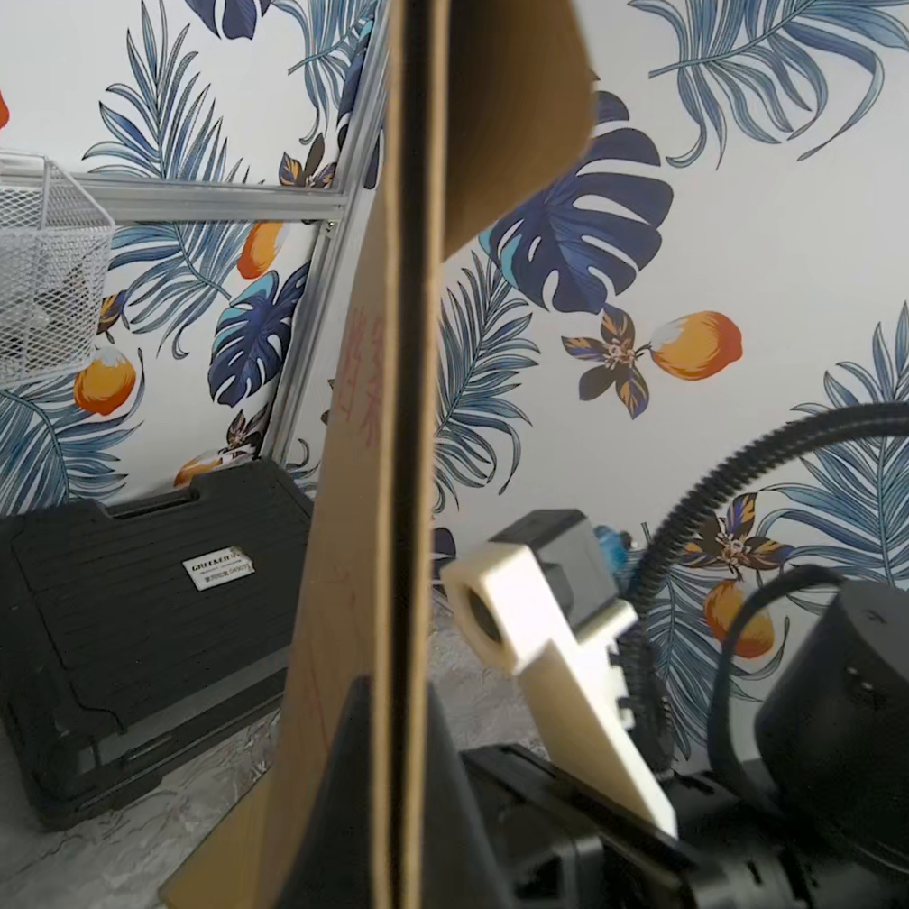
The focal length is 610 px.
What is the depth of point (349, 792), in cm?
7.0
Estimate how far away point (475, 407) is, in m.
0.835
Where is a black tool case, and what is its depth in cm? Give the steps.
Position in the image: (132, 605)
Opposite edges: (122, 505), (201, 750)
Size in the image = √((201 - 122)² + (750 - 505)²) = 257 px
Actual size ≈ 25.9 cm
Depth = focal length × actual size / size in the image = 610 × 25.9 / 257 = 61.5 cm
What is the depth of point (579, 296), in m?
0.733
